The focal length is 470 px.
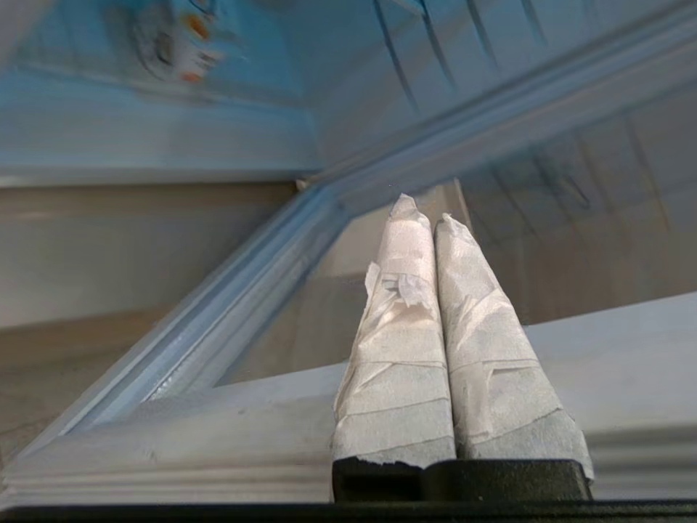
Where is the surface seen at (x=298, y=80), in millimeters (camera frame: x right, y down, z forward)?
(-49, -184, 486)

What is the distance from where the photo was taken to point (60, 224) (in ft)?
1.084

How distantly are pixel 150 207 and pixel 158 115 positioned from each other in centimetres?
7.6

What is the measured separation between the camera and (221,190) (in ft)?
1.464

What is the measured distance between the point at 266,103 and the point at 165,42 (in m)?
0.123

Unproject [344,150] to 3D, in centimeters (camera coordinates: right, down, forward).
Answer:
(-0.3, -11.3, 48.3)

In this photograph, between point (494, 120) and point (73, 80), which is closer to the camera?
point (73, 80)

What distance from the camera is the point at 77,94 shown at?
300 millimetres

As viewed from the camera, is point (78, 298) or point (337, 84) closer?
point (78, 298)

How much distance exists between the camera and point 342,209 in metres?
0.503

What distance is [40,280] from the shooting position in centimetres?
31.4

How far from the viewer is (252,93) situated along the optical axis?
427 millimetres

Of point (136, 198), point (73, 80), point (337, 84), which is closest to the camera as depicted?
point (73, 80)

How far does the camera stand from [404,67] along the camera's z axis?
43.0cm

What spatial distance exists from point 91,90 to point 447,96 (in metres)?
0.276

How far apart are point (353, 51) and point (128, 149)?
23.5 cm

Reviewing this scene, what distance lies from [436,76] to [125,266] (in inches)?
11.89

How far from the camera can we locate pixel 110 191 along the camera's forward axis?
0.363 meters

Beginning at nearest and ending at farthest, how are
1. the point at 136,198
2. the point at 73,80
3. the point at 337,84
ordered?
the point at 73,80 → the point at 136,198 → the point at 337,84

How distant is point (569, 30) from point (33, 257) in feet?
1.374

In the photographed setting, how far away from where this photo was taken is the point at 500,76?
0.395m

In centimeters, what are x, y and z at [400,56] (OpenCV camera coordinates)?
(4.9, -18.9, 42.9)
